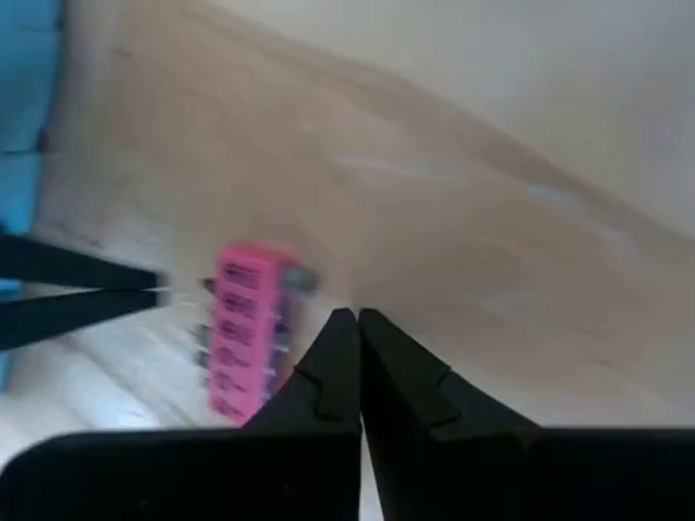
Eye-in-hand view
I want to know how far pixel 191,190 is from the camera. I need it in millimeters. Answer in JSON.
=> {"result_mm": 125}
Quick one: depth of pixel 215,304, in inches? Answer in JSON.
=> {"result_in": 5.2}
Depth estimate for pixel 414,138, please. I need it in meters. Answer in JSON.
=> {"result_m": 0.095}
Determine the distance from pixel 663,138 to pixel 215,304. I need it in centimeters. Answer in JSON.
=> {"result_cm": 10.8}
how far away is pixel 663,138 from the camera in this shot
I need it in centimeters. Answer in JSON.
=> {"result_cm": 7.8}
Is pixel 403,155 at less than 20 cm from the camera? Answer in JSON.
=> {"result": true}
